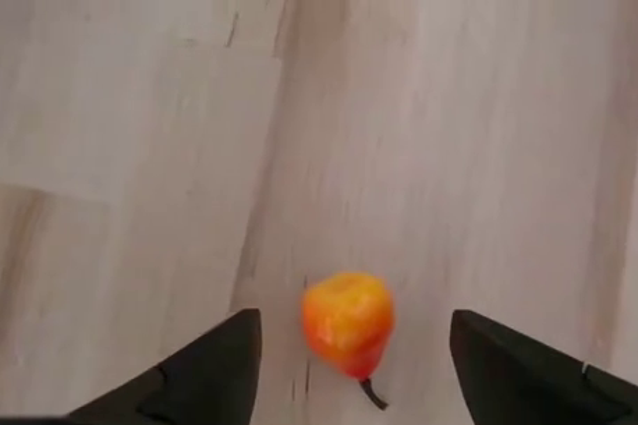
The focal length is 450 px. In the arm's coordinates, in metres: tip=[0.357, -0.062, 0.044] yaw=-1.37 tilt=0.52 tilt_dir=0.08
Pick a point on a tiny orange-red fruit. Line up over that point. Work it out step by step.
Tiny orange-red fruit: at (347, 301)
Going straight down, the gripper lands at: (348, 333)
Gap right in the image: about 0.000 m
Gap up in the image: about 0.009 m
Image right, in the arm's axes = (cos(yaw), sin(yaw)) = (cos(-1.37), sin(-1.37)) = (0.199, -0.980)
Image up, in the arm's axes = (-sin(yaw), cos(yaw)) = (0.980, 0.199)
Move = gap right * image right + gap up * image up = 0.000 * (0.199, -0.980) + 0.009 * (0.980, 0.199) = (0.009, 0.002) m
Goal = tip + move = (0.357, -0.062) + (0.009, 0.002) = (0.366, -0.060) m
Distance to move = sqrt(0.009^2 + 0.002^2) = 0.009 m
Lined up already (within 0.02 m)? 0.009 < 0.02, so yes
